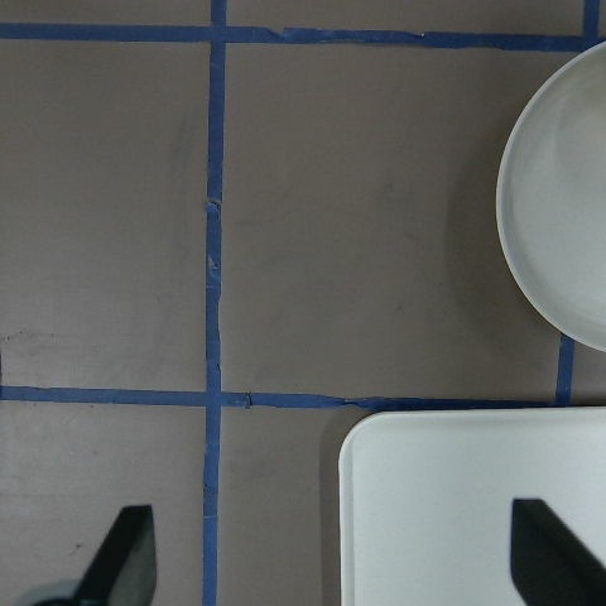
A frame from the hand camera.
### Determine the lateral and vertical displacement of the end effector required to align it with the plate at 590,190 in the tool frame. In cm, please.
right 18.7, up 11.1

### Along the gripper's forward direction, how far do the fingertips have left to the plate at 590,190, in cm? Leave out the unit.
23.2

